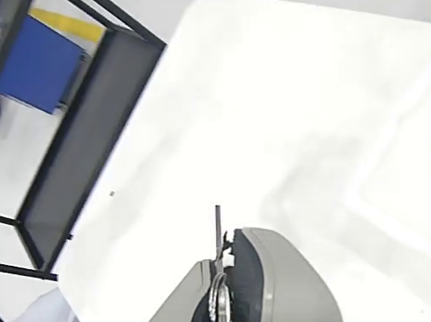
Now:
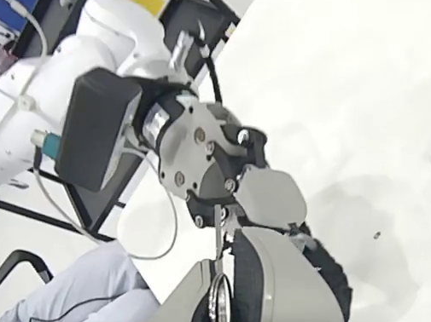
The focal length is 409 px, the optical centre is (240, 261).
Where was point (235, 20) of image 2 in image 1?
[160, 54]
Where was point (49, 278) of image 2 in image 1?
out of view
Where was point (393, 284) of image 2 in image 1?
out of view
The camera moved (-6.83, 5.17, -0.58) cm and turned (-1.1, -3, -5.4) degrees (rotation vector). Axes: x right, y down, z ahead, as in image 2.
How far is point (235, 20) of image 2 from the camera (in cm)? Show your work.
In image 1: (160, 54)
Lens distortion: too large to triangulate
Depth ~ 104.9 cm
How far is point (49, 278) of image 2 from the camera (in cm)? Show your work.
In image 1: out of view, so can't triangulate
Depth ~ 113.1 cm
